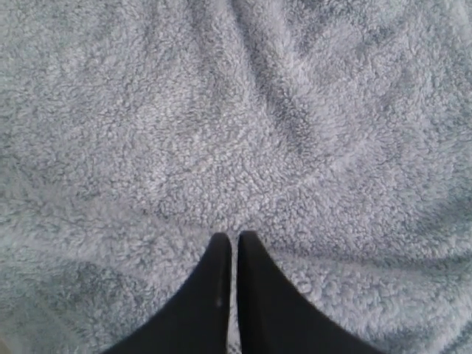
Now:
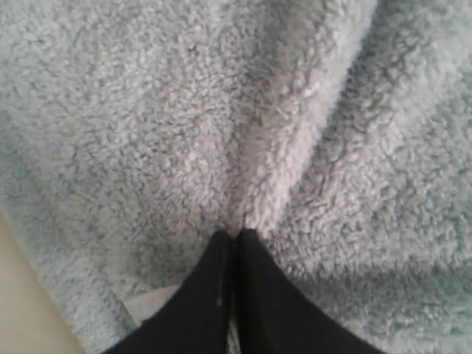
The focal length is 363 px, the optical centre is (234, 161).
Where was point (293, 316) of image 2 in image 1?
on the gripper
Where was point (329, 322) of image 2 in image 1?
on the gripper
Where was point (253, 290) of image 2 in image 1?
on the gripper
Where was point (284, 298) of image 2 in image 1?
on the gripper
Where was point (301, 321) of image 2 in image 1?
on the gripper
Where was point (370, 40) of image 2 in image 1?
out of view
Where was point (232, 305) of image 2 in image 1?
on the gripper
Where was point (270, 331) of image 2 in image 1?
on the gripper
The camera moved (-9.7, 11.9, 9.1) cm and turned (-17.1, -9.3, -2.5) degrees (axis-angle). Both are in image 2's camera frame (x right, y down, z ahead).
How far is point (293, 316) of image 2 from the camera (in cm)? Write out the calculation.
In image 1: it moves with the camera, so can't triangulate
Depth ~ 7.1 cm
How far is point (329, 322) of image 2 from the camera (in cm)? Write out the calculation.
In image 1: it moves with the camera, so can't triangulate
Depth ~ 7.0 cm
